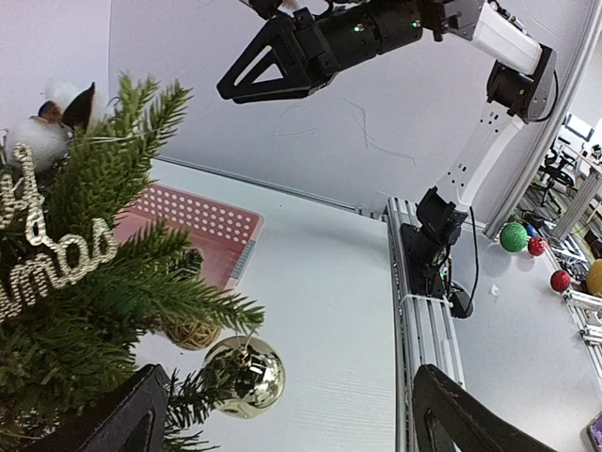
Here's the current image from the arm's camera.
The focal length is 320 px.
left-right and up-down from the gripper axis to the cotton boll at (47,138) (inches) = left 4.6, up 2.8
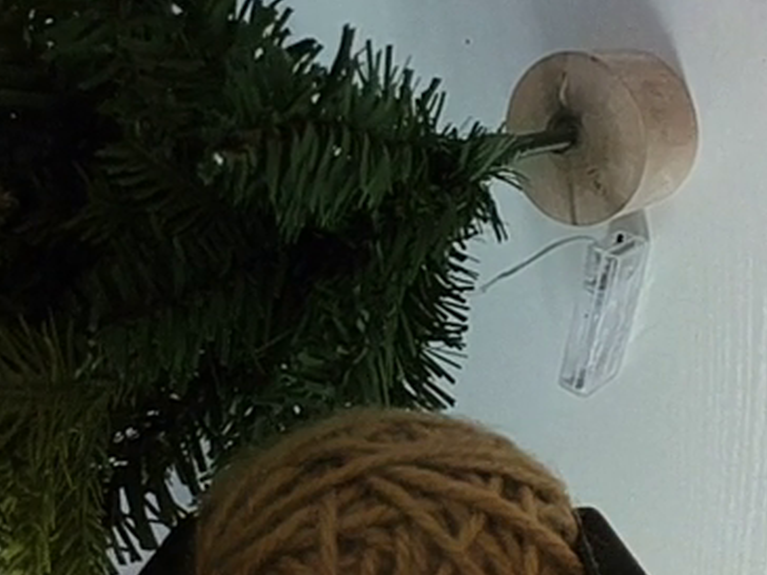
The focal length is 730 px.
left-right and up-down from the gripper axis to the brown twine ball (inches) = right 0.0, up 0.9
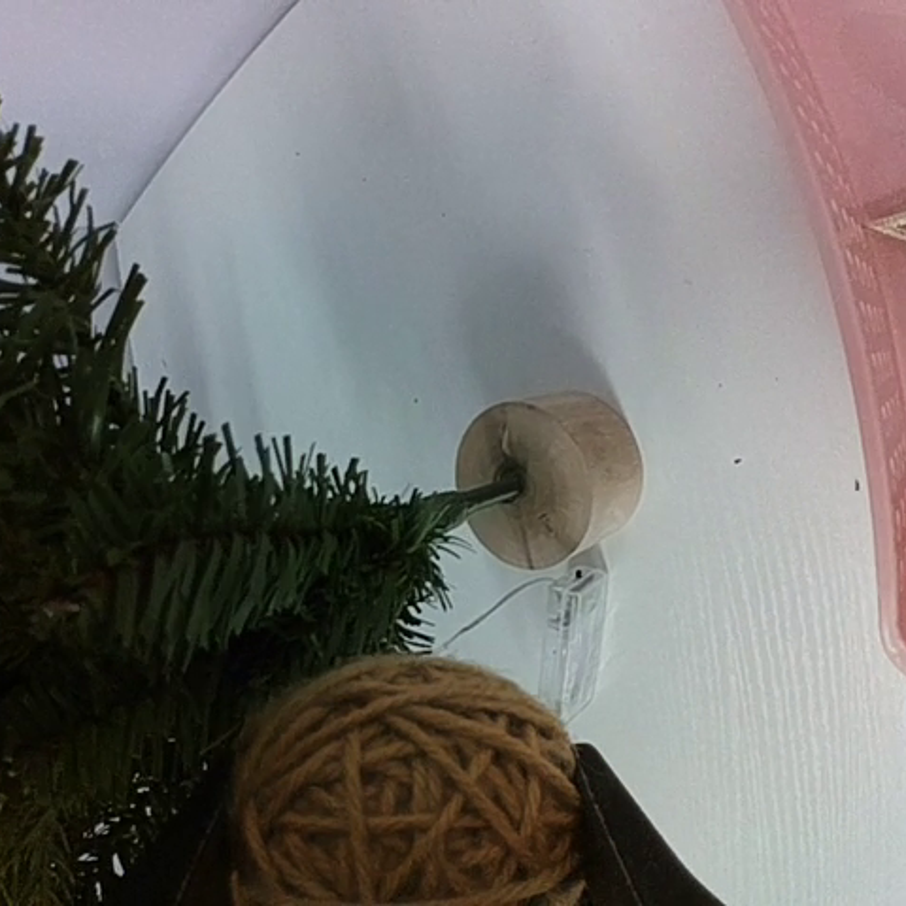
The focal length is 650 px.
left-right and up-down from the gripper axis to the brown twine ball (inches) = left 0.0, up 0.8
